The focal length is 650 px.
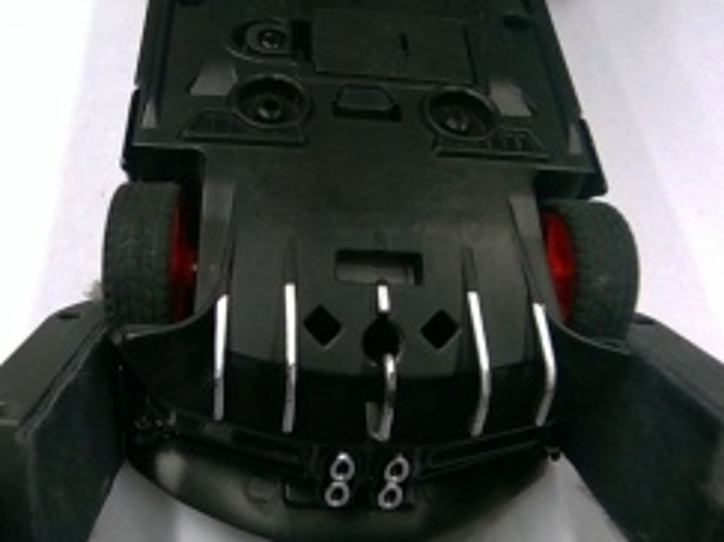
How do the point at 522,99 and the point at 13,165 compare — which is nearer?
the point at 522,99

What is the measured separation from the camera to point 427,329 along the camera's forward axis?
7.1cm

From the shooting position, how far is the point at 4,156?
0.118 metres

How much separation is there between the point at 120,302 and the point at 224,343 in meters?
0.015

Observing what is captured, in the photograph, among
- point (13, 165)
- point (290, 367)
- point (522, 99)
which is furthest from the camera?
point (13, 165)

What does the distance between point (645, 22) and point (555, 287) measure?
11.0cm

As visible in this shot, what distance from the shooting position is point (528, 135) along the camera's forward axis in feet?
0.285

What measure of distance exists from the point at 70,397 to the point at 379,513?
1.58 inches

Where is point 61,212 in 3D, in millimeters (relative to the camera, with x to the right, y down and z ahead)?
(-56, -11, 114)

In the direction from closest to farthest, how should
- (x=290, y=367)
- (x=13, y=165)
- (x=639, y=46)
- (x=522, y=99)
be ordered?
(x=290, y=367)
(x=522, y=99)
(x=13, y=165)
(x=639, y=46)

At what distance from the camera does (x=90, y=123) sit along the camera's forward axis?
125 mm

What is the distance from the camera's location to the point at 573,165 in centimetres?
8.6

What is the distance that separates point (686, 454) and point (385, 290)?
3.4 cm

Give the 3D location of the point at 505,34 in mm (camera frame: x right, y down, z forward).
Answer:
(20, -34, 97)

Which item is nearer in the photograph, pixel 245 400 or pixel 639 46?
pixel 245 400

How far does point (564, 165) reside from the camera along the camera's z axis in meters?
0.085

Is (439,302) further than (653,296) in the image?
No

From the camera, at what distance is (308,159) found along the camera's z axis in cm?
8.0

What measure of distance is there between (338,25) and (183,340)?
0.169ft

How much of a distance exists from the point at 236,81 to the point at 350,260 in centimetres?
3.0

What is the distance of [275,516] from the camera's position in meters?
0.078

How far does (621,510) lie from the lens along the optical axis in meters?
0.078

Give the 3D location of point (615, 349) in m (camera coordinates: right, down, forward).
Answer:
(0.028, 0.009, 0.076)
